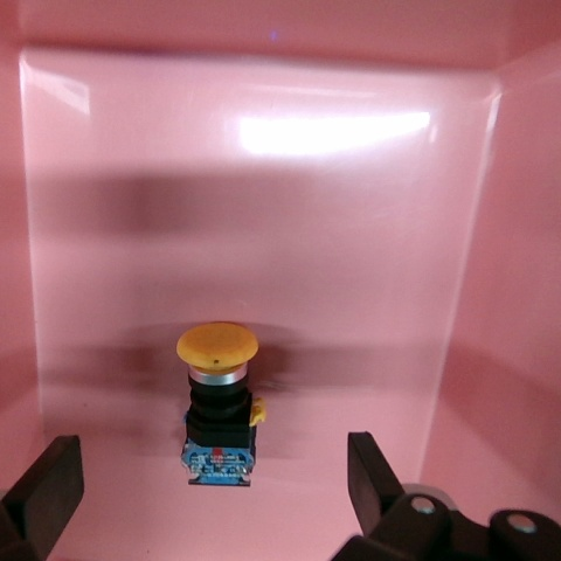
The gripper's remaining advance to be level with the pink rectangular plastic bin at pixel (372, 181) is 6.3 centimeters.
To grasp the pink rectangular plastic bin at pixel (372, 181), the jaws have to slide right.
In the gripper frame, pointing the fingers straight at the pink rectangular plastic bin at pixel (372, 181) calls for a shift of 7.2 centimeters to the right and 10.1 centimeters up.
